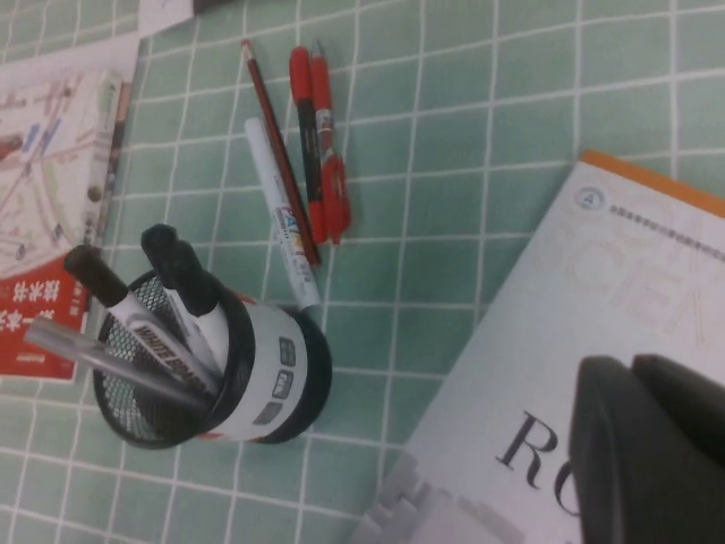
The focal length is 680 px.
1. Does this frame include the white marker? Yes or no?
yes
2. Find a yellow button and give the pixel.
I don't see any yellow button in this image.
